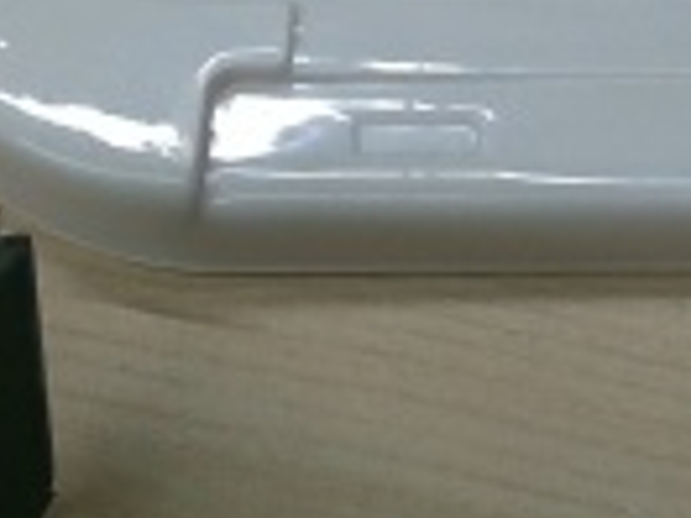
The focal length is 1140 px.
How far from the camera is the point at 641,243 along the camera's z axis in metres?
0.104

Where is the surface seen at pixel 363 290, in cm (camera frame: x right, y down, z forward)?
(0.2, 0.3, 11.2)

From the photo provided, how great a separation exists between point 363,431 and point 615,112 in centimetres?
3.8

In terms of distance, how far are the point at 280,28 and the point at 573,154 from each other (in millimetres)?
31

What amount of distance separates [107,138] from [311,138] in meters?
0.019

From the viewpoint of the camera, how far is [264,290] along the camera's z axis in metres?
0.113

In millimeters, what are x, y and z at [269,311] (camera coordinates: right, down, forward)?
(-7, 5, 112)

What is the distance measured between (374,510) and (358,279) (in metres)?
0.023

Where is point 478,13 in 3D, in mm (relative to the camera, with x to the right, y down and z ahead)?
(13, -24, 111)

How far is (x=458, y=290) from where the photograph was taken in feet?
0.364

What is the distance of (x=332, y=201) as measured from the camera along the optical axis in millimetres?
105

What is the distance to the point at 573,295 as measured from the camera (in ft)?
0.360

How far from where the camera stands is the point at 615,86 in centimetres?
10.6

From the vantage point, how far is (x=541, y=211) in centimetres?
10.3

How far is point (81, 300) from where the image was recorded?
0.115 m

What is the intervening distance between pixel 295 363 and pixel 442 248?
0.018 metres

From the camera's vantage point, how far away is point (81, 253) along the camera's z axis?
0.117 meters
